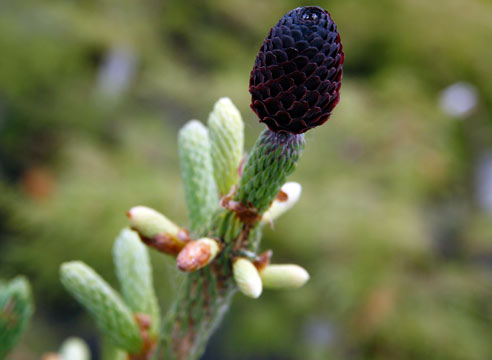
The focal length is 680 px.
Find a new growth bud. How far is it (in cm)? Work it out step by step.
Position in the image: (226, 143)
Endpoints: (225, 98), (226, 193)
Apparent size = sqrt((226 - 225)^2 + (193 - 98)^2) = 95 px
Actual size ≈ 2.3 cm
Depth = focal length * actual size / apparent size = 680 * 2.3 / 95 = 16.5 cm
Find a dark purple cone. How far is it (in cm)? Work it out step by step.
Position in the image: (298, 72)
Endpoints: (281, 131), (316, 6)
Apparent size = sqrt((316 - 281)^2 + (131 - 6)^2) = 130 px
Actual size ≈ 2.5 cm
Depth = focal length * actual size / apparent size = 680 * 2.5 / 130 = 13.1 cm
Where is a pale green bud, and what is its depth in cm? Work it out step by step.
Position in the image: (197, 174)
Endpoints: (192, 120), (203, 229)
Apparent size = sqrt((203 - 192)^2 + (229 - 120)^2) = 110 px
Actual size ≈ 2.8 cm
Depth = focal length * actual size / apparent size = 680 * 2.8 / 110 = 17.3 cm
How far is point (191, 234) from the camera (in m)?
0.17
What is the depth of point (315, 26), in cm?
13.3
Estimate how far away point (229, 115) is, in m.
0.17
